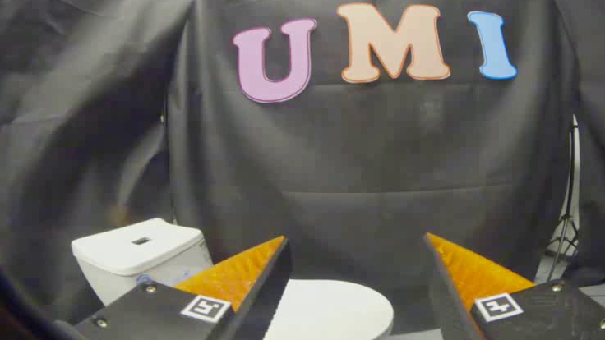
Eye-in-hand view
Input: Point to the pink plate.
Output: Not in the image.
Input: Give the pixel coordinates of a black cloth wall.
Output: (362, 176)
